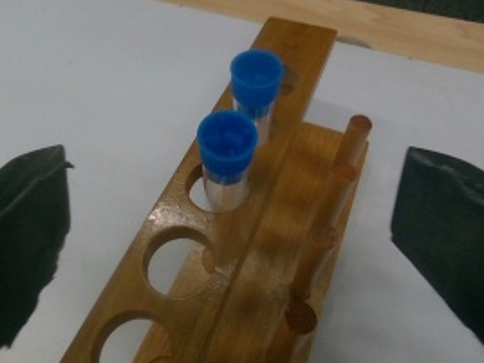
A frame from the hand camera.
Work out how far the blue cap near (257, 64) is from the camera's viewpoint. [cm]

12.5 cm

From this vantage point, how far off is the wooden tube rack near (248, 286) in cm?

18.6 cm

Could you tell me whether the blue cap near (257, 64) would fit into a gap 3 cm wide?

yes

